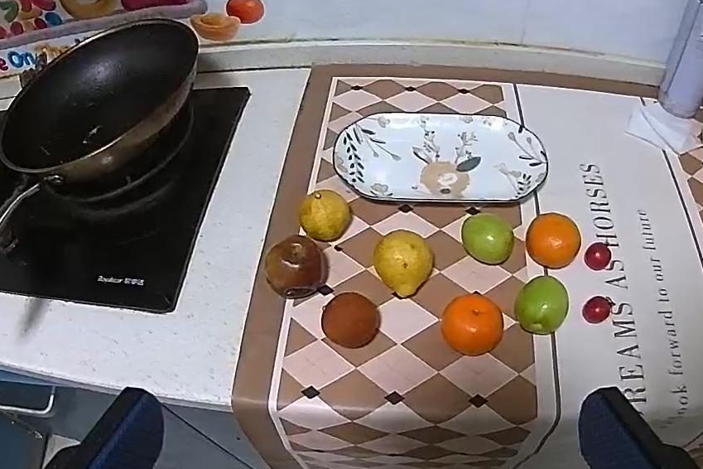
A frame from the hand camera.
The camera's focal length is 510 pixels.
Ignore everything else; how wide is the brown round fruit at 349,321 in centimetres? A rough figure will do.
I'd estimate 6 cm.
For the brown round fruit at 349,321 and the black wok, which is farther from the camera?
The black wok is the farther one.
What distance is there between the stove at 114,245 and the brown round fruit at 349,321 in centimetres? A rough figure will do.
approx 34 cm
